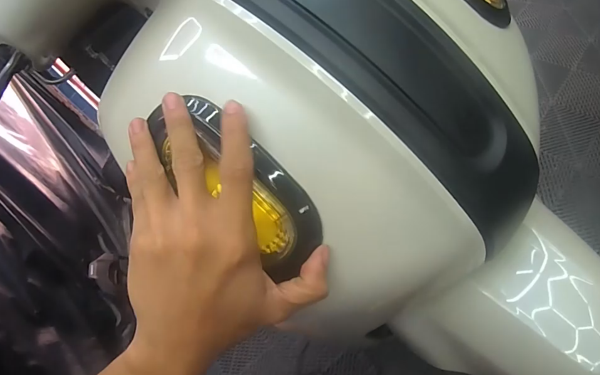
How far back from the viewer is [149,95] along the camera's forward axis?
26.2 cm

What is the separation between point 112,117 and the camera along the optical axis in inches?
11.28

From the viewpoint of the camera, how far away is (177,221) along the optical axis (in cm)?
21.9

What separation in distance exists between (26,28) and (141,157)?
0.196 meters

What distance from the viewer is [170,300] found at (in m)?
0.212

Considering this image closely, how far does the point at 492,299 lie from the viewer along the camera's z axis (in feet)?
1.055

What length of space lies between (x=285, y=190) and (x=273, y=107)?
0.061 m

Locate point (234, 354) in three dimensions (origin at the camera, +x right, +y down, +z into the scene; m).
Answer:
(-0.212, 0.542, 1.164)

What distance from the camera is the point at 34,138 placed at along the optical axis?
5.652 feet

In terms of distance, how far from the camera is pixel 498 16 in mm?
298

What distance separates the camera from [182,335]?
8.43 inches

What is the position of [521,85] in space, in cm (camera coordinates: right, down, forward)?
(18.9, -8.8, 28.2)

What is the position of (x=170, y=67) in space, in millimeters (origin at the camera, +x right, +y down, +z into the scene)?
(-93, -86, 256)

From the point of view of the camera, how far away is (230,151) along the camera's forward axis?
22.1 cm
